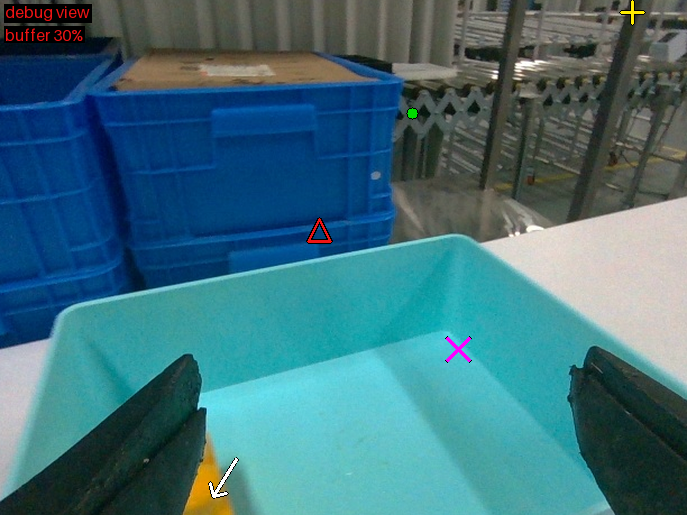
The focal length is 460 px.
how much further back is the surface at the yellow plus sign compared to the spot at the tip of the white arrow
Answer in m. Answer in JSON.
{"result_m": 0.669}

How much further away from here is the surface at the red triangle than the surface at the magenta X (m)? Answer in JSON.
{"result_m": 0.138}

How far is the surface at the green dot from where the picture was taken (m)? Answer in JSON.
{"result_m": 1.417}

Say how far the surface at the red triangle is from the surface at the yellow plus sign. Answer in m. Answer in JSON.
{"result_m": 0.827}

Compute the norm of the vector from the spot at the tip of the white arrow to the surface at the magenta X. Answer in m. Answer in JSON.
{"result_m": 0.254}

